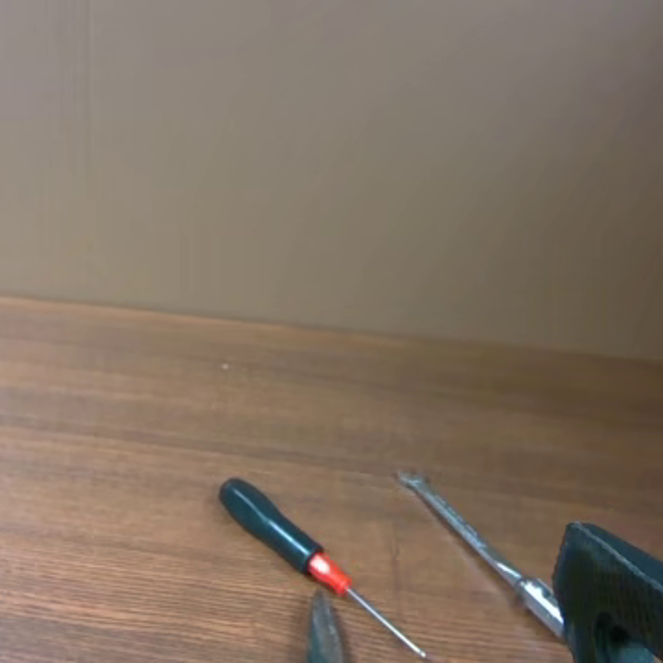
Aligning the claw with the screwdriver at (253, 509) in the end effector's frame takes 0.3 inches left and 6.8 inches down.
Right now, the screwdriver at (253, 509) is 10.6 inches from the gripper tips.
